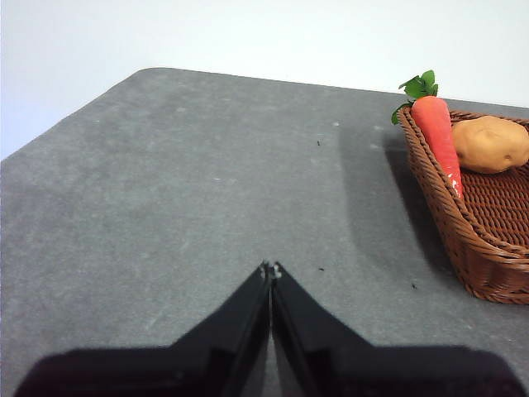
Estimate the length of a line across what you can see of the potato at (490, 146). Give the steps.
Real size ~ 6.5 cm
Edges: (490, 116), (490, 173)
Size in the image = 173 - 116 = 57 px
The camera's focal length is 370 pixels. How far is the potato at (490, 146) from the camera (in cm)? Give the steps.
Depth = focal length * real size / size in the image = 370 * 6.5 / 57 = 42.2 cm
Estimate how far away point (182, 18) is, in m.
0.677
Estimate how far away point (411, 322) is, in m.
0.268
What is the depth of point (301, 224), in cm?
35.2
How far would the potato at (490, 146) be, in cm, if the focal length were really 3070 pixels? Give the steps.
Depth = focal length * real size / size in the image = 3070 * 6.5 / 57 = 350.1 cm
